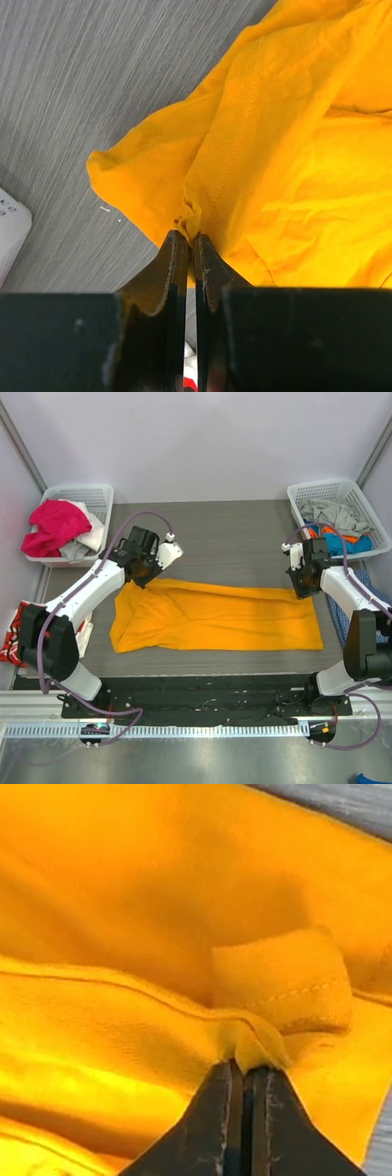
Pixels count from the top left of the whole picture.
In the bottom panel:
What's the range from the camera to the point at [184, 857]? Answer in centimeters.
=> 17.3
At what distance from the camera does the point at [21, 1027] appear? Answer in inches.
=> 6.7
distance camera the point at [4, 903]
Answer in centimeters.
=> 17.0
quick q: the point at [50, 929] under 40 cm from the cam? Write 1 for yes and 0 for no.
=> 1
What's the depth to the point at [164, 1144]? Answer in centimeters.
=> 9.6
